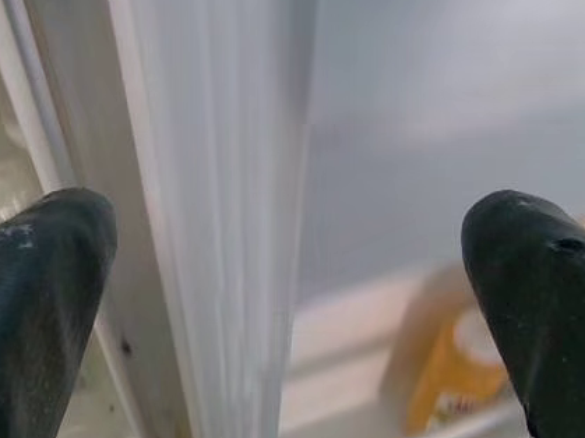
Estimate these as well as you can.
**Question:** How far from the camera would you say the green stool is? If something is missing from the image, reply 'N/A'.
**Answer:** N/A

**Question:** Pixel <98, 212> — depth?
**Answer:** 0.093 m

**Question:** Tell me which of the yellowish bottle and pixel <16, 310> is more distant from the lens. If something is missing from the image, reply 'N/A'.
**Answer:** the yellowish bottle

